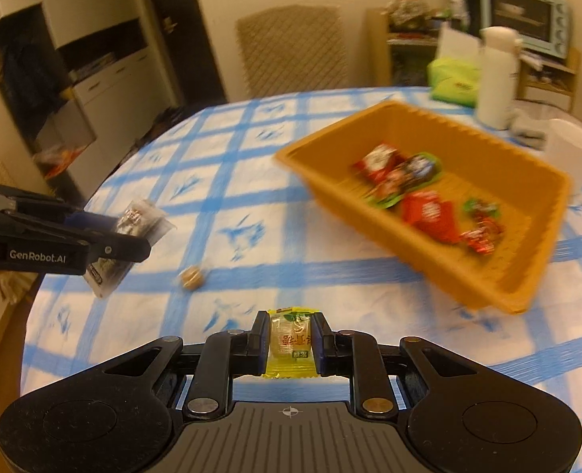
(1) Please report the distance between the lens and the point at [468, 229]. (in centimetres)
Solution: Depth: 27.4 centimetres.
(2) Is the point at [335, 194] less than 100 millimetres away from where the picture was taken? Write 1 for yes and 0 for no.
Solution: 0
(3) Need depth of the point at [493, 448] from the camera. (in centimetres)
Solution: About 3.6 centimetres.
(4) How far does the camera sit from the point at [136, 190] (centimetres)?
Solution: Looks like 45.7 centimetres.
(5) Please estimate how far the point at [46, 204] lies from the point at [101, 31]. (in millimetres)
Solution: 2877 millimetres or so.
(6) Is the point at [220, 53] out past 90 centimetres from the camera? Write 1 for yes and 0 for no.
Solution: 1
